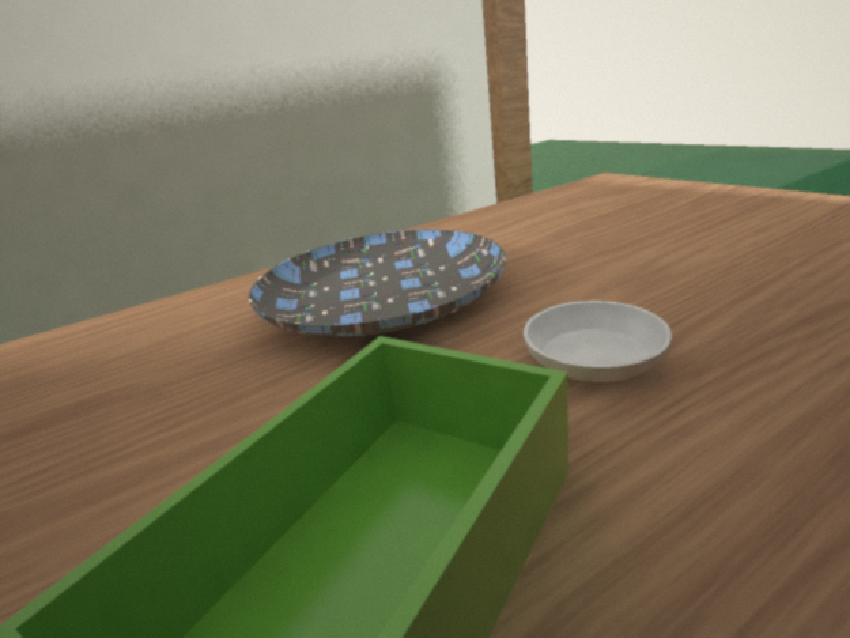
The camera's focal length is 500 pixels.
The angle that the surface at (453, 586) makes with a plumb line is 0 deg.
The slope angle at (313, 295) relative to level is 0 deg.
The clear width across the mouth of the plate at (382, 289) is 23 centimetres.
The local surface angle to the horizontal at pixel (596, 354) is 0 deg.
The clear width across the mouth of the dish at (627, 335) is 9 centimetres.
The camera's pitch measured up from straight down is 65 deg.
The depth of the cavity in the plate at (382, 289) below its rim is 2 centimetres.
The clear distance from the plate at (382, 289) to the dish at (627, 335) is 5 centimetres.
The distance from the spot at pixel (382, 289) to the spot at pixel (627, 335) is 22 centimetres.
